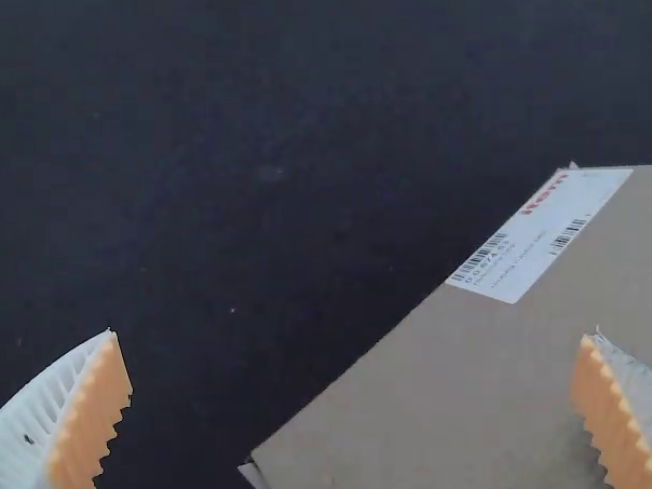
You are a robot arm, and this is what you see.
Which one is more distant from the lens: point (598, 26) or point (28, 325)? Point (598, 26)
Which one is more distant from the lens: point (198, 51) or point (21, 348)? Point (198, 51)
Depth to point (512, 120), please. 0.34m
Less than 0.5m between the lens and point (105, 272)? Yes
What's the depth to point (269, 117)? 0.35m
